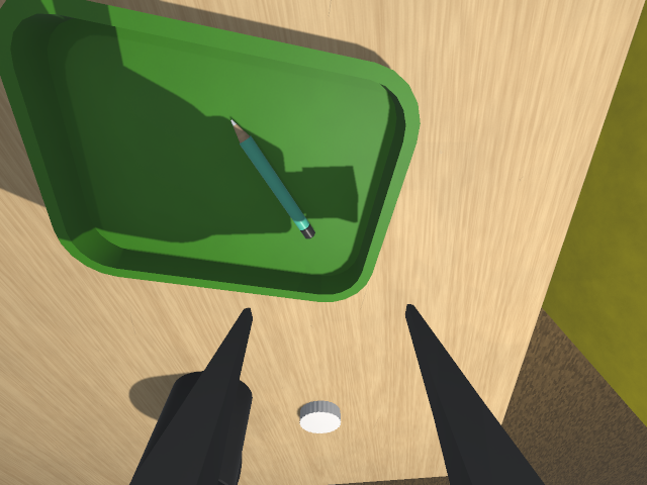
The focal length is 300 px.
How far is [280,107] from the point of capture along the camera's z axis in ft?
0.567

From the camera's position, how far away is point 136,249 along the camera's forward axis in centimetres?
22.4

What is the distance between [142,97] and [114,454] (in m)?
0.471

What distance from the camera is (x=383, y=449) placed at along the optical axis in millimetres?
404

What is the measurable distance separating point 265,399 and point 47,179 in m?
0.286

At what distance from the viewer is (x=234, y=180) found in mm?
196

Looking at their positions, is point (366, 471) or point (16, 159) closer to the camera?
point (16, 159)

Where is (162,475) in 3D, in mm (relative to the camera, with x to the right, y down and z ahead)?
(-48, 70, 89)

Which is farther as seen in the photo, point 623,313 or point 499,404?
point 623,313

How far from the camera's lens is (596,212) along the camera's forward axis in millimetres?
519

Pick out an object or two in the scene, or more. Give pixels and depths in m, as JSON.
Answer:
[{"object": "cap", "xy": [319, 416], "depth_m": 0.334}, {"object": "tray", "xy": [181, 160], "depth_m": 0.188}, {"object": "pen", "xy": [273, 181], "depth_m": 0.188}]

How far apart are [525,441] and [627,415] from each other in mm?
557

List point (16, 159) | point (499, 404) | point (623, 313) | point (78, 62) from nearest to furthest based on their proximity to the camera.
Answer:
point (78, 62)
point (16, 159)
point (499, 404)
point (623, 313)

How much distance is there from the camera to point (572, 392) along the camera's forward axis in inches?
61.60

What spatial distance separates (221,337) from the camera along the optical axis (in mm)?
282

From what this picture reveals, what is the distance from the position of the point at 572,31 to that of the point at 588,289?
57.7 centimetres

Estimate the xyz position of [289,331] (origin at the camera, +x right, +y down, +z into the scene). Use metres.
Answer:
(-0.032, 0.083, 0.278)

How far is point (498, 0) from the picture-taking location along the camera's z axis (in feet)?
0.493
